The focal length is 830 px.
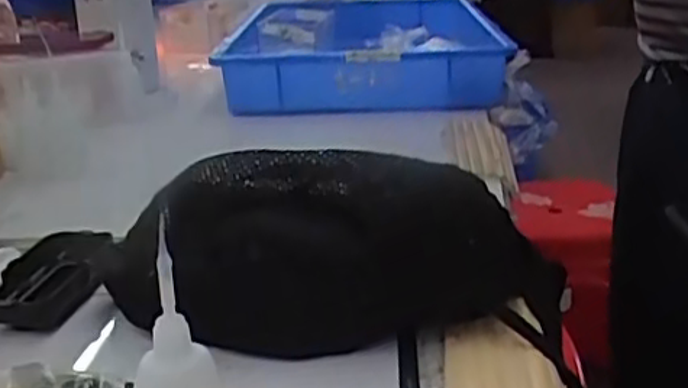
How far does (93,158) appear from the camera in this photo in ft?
3.340

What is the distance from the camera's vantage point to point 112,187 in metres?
0.973

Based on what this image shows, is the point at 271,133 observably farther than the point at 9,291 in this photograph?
Yes

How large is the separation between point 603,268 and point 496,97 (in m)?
0.577

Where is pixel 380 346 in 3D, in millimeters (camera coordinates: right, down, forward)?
(22, 91, 494)

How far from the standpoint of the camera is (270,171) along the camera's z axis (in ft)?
1.771

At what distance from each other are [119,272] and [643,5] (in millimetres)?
518

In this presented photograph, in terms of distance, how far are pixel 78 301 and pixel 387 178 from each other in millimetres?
246

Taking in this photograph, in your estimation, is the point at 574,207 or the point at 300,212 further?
the point at 574,207

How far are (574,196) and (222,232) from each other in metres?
1.242

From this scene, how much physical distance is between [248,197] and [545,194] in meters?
1.175

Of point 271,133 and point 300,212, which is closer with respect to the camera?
point 300,212

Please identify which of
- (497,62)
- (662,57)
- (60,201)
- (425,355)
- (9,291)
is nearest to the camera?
(425,355)

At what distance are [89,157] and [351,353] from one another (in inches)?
24.61

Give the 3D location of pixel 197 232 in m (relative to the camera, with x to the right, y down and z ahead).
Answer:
(-0.085, 0.022, 0.485)

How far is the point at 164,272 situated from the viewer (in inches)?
14.14

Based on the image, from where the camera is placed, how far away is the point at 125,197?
999mm

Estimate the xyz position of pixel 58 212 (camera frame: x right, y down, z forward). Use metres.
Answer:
(-0.304, 0.019, 0.895)

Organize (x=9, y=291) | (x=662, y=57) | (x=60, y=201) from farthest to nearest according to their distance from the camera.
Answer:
(x=60, y=201) → (x=662, y=57) → (x=9, y=291)

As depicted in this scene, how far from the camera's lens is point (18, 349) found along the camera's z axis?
529mm

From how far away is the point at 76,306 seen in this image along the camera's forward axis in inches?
22.62

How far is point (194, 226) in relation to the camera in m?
0.488

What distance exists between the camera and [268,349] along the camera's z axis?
48.5 cm
